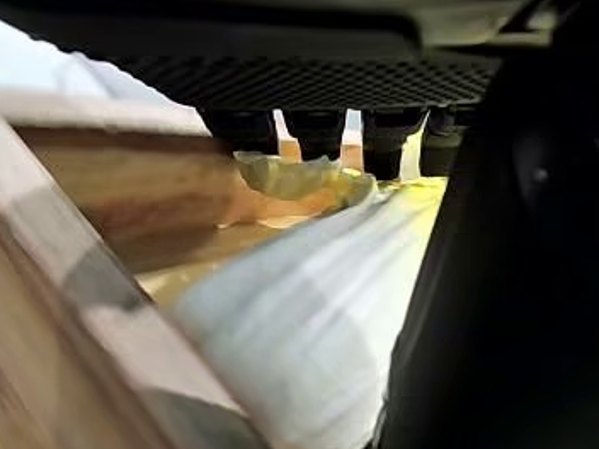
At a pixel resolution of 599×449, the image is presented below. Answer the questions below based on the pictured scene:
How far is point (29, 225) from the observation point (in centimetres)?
10.5

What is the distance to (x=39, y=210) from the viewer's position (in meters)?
0.109

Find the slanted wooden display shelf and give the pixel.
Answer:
(33, 371)

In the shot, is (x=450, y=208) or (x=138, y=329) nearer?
(x=450, y=208)

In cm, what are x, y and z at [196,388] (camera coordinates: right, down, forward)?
(-1.8, 2.9, 9.3)

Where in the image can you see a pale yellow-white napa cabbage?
(305,322)

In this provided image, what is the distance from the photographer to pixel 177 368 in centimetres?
9.4

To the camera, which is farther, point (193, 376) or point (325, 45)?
point (193, 376)

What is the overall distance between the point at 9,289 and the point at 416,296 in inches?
3.25

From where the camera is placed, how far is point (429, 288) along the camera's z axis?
0.056 metres

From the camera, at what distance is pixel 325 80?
0.076m

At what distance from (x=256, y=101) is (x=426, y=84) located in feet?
0.103

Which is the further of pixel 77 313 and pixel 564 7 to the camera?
pixel 77 313

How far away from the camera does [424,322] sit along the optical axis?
0.186ft

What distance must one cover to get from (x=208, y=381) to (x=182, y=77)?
53 millimetres

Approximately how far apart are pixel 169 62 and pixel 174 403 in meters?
0.055

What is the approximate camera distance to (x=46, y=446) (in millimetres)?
101

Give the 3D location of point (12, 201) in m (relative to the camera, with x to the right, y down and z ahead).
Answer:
(-0.056, -0.004, 0.108)

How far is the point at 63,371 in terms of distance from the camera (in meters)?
0.097
